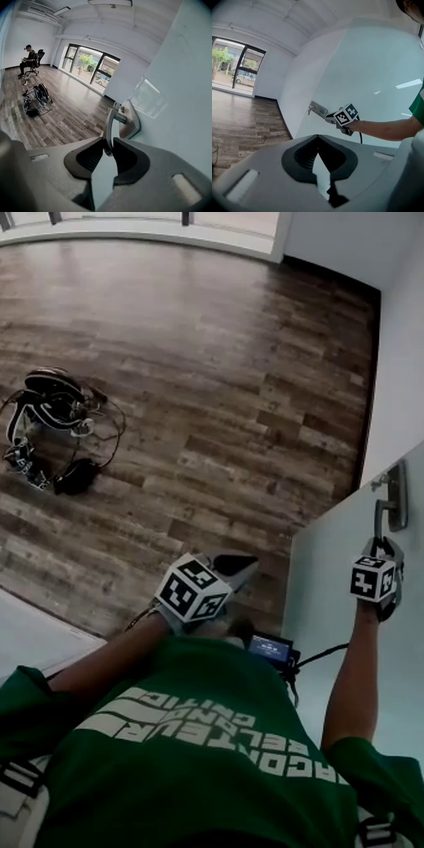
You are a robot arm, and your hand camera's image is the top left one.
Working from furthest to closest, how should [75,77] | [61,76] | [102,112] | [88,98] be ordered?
[75,77] → [61,76] → [88,98] → [102,112]

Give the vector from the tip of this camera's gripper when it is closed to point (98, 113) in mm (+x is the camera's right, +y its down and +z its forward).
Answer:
(-206, 168, 1676)

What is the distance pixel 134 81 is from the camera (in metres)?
2.216

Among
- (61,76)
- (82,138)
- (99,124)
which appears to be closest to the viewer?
(82,138)

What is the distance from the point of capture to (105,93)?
2.904 metres

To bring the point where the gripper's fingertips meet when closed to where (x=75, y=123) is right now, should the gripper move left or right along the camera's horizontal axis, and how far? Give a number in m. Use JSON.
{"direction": "left", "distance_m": 0.633}

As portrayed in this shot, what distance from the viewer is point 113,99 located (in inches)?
112.41

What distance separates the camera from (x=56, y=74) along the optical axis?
8.539ft

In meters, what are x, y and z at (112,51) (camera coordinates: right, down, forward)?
(0.251, -2.301, 2.134)

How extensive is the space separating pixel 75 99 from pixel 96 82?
168.0 centimetres

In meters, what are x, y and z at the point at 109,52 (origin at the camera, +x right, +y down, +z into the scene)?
(0.114, -2.322, 2.186)

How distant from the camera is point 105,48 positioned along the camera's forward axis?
2.171 metres

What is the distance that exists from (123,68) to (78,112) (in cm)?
228.8

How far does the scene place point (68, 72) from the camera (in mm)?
3207

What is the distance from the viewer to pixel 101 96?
9.098ft

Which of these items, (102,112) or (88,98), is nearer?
(102,112)

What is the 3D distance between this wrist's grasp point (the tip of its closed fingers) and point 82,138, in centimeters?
115.0

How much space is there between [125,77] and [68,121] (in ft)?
7.976

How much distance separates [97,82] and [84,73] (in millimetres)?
932

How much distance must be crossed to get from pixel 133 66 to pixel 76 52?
3177mm

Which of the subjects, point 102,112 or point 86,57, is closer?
point 102,112

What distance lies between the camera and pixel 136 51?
65.69 inches

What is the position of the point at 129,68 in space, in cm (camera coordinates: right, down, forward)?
(91.9, -148.4, 212.1)

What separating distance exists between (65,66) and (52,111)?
362.4cm

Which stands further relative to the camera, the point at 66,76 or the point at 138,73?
the point at 66,76

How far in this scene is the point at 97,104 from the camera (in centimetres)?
215.0

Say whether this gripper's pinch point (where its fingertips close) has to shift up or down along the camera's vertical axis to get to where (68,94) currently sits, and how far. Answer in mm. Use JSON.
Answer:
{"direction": "up", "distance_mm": 419}
